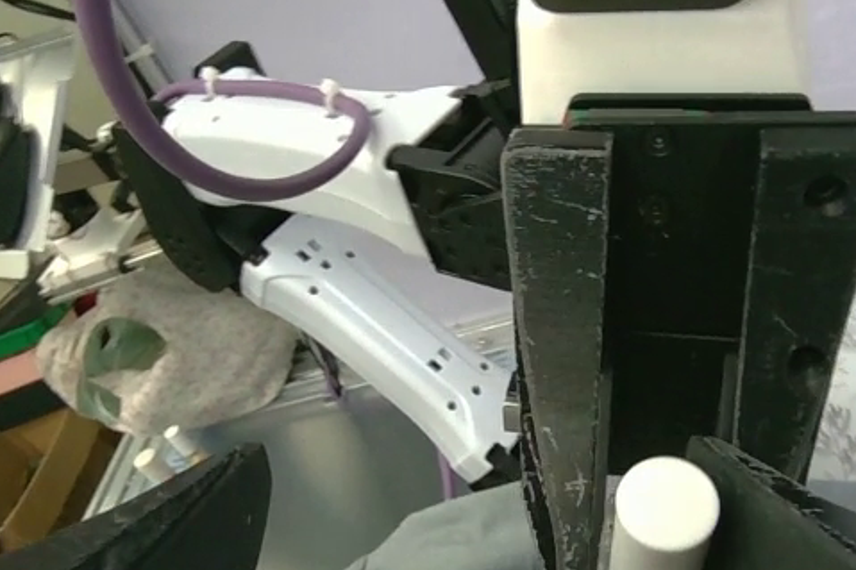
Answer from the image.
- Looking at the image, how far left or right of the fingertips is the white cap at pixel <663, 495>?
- Roughly 1.1 inches right for the white cap at pixel <663, 495>.
